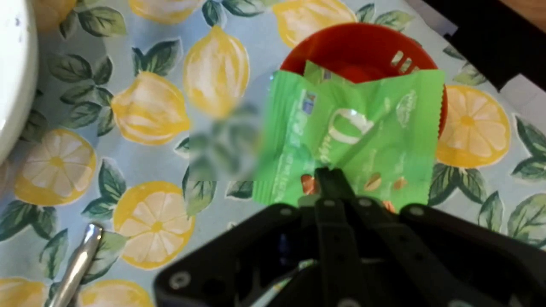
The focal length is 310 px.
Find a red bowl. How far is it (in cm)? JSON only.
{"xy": [363, 44], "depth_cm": 25.2}
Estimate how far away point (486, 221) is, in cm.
26.4
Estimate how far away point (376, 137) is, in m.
0.164
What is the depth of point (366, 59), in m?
0.271
